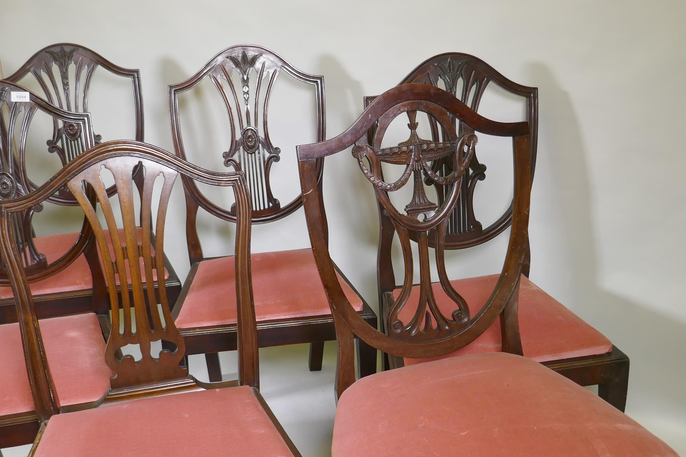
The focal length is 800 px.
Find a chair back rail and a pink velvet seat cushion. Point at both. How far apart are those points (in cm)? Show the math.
Chair back rail: pixel (420, 223), depth ≈ 168.2 cm
Pink velvet seat cushion: pixel (533, 322), depth ≈ 185.2 cm
Gap in the image plane ≈ 35.9 cm
Depth gap = 185.2 − 168.2 = 17.0 cm
Total distance = √(gap in the image plane² + depth gap²) = √(35.9² + 17.0²) = 39.7 cm
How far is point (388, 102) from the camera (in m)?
1.624
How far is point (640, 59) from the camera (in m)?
2.355
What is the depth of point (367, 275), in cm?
270.1
